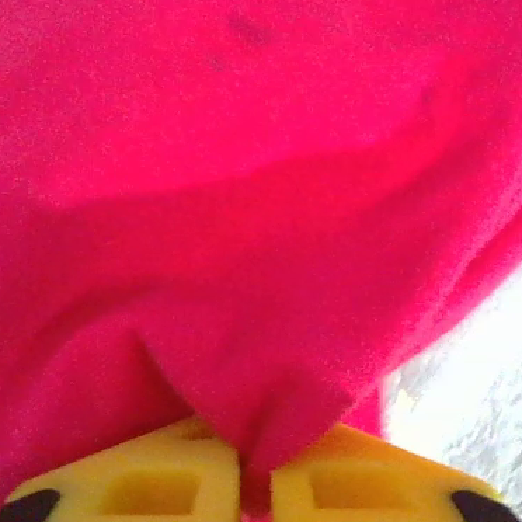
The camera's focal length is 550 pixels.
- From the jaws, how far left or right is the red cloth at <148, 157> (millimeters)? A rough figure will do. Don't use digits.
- left twenty-one millimetres
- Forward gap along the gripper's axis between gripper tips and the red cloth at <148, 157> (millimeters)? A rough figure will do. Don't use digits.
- thirty-five millimetres
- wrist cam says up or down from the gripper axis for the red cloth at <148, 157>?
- up
